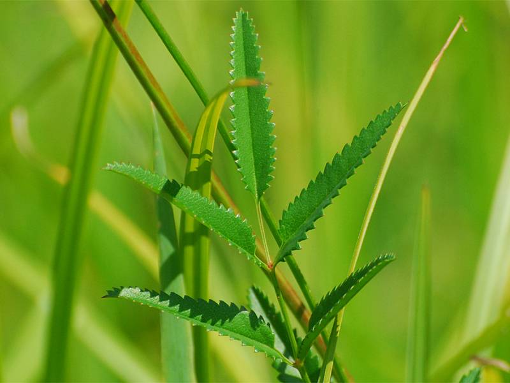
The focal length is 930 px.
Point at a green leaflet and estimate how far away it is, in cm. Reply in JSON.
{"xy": [250, 111], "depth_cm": 21.6}
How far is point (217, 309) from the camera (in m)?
0.21
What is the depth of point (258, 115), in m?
0.21
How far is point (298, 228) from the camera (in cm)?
21.4
